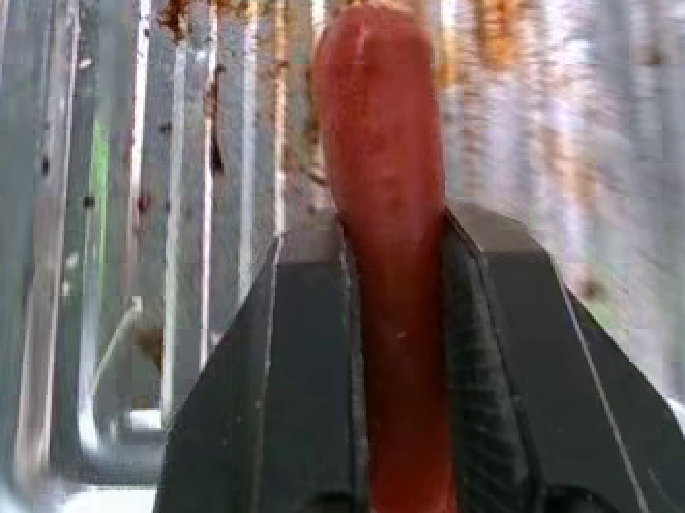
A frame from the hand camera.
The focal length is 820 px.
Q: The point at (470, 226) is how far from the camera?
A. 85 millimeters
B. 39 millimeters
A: A
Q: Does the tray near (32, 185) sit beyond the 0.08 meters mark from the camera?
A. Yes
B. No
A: A
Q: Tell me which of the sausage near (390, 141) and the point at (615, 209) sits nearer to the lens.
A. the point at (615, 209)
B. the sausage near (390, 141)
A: B
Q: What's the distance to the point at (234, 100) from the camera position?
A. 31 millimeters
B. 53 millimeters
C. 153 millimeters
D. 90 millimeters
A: C
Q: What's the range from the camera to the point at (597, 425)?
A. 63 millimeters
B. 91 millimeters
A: A
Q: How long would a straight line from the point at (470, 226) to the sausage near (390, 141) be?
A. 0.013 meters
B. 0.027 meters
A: A
